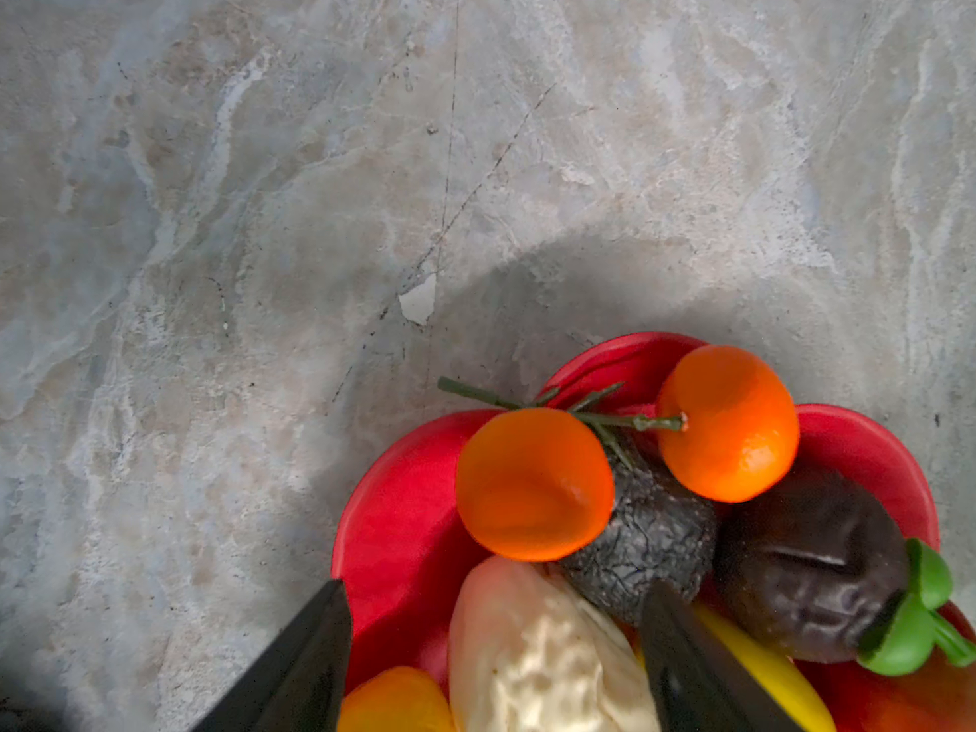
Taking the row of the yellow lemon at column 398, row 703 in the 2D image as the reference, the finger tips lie above it.
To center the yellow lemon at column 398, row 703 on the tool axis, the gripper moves 0.032 meters left and 0.078 meters down.
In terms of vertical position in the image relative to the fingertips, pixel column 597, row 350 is further up.
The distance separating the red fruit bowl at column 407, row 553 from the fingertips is 0.073 meters.
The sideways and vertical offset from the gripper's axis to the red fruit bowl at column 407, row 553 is 0.031 meters left and 0.046 meters down.
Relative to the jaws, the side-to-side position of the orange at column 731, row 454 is 0.065 meters right.
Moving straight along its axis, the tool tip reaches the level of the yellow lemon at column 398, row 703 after 0.019 meters.
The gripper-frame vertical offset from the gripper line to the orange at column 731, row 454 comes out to 0.007 meters up.
